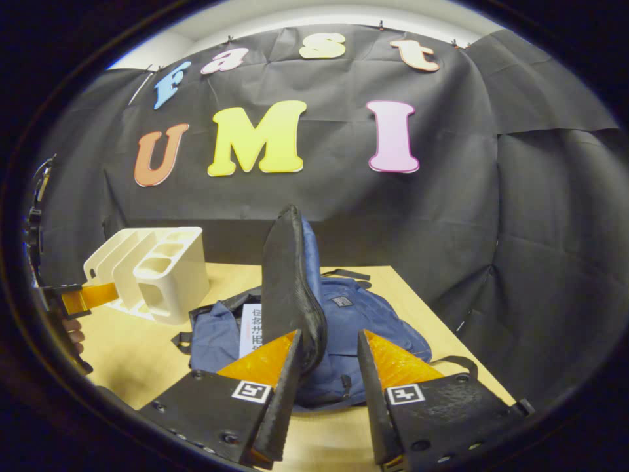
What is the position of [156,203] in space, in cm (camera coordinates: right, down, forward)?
(-68.2, -17.7, 73.2)

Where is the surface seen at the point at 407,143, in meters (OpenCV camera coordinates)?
(0.280, -0.337, 0.575)

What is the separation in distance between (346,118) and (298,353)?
73.6 cm

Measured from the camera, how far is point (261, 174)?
2.271 feet

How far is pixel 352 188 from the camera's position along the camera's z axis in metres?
0.660

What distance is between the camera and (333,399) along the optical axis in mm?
156

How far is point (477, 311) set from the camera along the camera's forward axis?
0.654 m

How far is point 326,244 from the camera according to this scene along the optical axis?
72.9cm

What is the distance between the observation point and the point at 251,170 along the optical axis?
2.275 feet

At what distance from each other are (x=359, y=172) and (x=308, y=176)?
6.31 inches

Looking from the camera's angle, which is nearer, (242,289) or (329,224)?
(242,289)

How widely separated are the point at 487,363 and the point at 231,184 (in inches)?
50.69

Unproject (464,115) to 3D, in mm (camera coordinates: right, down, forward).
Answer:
(509, -511, 509)

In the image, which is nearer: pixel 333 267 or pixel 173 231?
pixel 173 231

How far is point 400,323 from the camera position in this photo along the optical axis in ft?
1.090

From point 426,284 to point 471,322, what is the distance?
33.7 cm

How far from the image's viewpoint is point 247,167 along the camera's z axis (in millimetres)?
693

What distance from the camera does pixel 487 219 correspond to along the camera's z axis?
0.583 metres

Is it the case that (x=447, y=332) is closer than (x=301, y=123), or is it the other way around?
(x=447, y=332)

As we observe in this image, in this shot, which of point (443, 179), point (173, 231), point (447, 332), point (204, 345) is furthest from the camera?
point (443, 179)

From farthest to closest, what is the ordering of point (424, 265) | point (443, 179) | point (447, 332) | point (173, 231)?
point (424, 265) → point (443, 179) → point (173, 231) → point (447, 332)

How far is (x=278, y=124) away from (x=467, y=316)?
115.7 centimetres

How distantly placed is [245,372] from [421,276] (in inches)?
30.42
